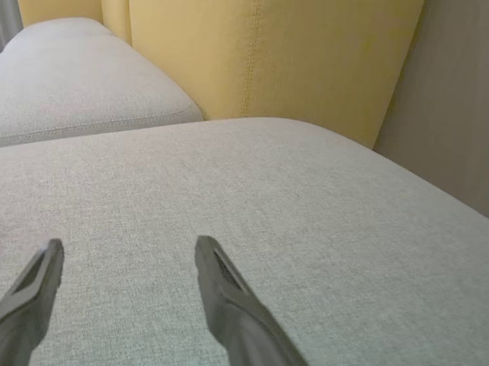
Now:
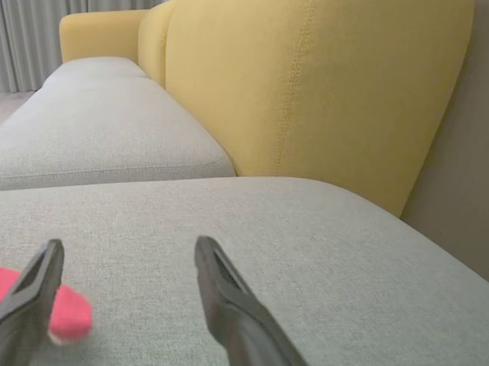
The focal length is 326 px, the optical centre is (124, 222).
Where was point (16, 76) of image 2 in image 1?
out of view
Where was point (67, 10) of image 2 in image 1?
out of view
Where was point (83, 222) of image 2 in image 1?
[39, 173]
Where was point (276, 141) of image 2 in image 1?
[243, 82]
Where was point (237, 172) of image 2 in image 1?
[205, 117]
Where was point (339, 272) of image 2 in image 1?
[306, 197]
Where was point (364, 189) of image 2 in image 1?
[334, 128]
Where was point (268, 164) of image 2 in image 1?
[237, 108]
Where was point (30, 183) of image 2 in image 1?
out of view
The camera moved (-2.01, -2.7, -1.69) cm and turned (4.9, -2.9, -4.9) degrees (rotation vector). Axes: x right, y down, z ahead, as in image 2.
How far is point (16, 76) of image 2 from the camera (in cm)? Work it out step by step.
Match in image 1: out of view, so can't triangulate
Depth ≈ 350.0 cm
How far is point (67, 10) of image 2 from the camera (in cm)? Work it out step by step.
Match in image 1: out of view, so can't triangulate
Depth ≈ 322.1 cm
